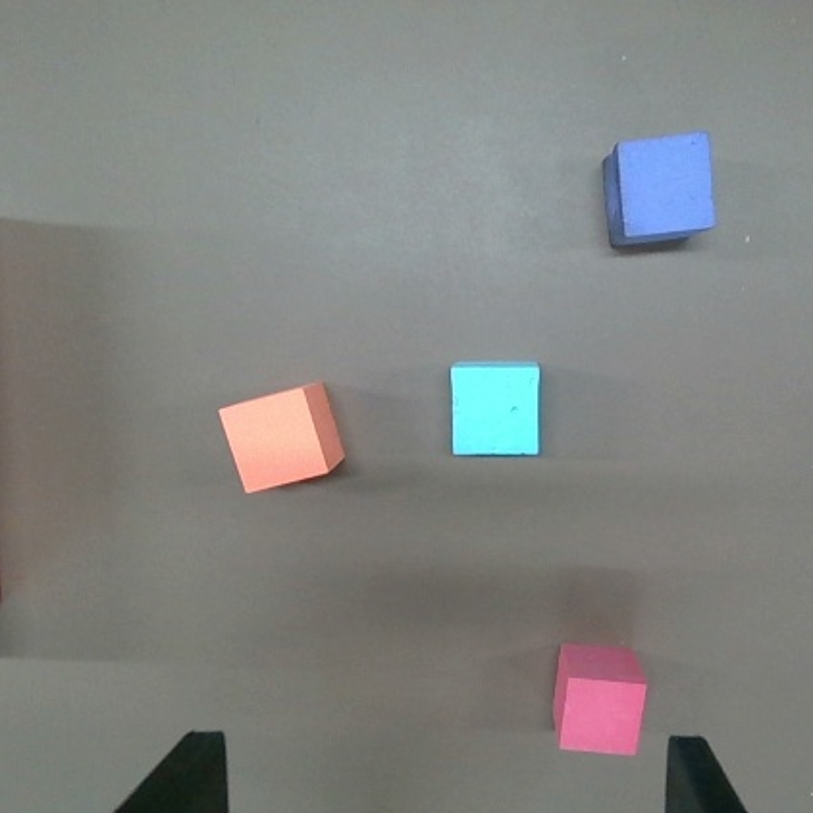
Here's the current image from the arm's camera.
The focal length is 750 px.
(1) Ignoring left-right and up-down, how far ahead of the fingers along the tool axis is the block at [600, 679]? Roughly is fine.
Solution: around 0.37m
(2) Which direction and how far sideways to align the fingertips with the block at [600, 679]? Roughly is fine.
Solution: 0.08m right
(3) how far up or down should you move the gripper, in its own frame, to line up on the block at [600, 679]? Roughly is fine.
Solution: 0.12m down
